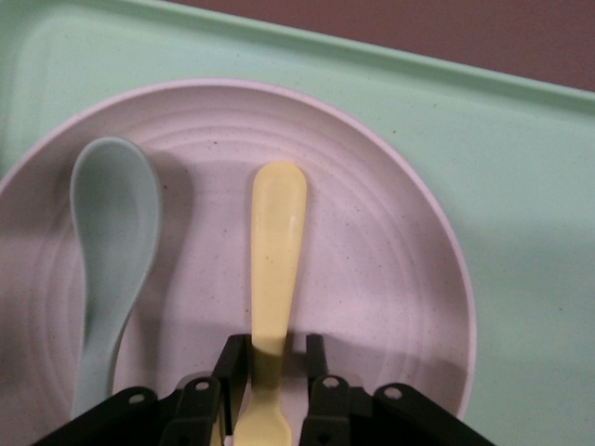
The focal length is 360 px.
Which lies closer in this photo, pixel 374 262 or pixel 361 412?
pixel 361 412

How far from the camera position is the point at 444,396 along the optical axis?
0.144 m

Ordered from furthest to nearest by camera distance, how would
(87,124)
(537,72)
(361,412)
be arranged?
(537,72)
(87,124)
(361,412)

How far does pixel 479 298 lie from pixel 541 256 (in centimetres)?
3.3

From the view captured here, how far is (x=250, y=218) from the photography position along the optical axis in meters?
0.153

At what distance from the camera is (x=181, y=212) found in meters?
0.153

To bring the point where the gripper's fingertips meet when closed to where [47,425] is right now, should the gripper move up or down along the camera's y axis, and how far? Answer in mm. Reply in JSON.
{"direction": "down", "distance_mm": 26}

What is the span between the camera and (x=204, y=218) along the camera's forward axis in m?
0.153

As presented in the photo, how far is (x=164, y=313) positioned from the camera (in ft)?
0.513

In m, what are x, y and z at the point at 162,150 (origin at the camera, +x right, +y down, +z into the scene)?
(-0.057, -0.031, 0.150)

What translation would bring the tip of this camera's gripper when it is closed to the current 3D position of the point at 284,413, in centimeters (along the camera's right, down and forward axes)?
(0.4, 2.5, -0.4)

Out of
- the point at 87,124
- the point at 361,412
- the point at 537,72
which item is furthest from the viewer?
the point at 537,72

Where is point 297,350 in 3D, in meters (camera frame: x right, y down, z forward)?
(-0.001, 0.055, 0.158)

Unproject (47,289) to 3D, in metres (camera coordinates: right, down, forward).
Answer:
(-0.107, 0.028, 0.151)

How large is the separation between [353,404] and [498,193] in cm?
10.9

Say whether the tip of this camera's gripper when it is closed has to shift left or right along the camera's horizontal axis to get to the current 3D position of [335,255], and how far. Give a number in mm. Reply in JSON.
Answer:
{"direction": "right", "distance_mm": 26}

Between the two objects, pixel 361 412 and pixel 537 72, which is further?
pixel 537 72

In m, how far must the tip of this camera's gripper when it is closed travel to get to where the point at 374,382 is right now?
0.045

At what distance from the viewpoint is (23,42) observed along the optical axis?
153mm

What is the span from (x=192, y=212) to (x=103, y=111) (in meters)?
0.050

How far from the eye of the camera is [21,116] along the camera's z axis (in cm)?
15.5

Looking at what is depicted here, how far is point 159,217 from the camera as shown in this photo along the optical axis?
0.460 ft

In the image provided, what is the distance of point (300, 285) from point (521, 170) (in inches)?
4.26

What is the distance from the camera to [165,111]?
0.452 ft

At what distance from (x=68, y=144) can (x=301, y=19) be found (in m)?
0.108
